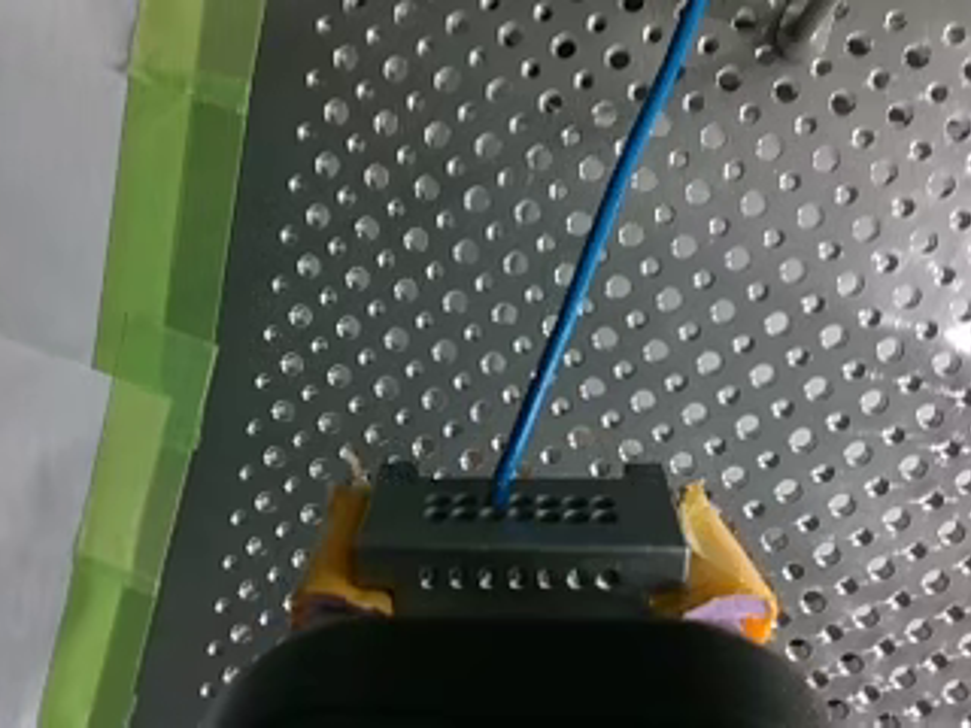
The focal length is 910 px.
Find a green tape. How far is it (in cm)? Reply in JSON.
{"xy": [198, 34], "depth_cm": 35.2}
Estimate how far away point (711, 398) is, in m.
0.344
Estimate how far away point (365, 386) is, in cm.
36.4
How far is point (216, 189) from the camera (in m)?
0.360
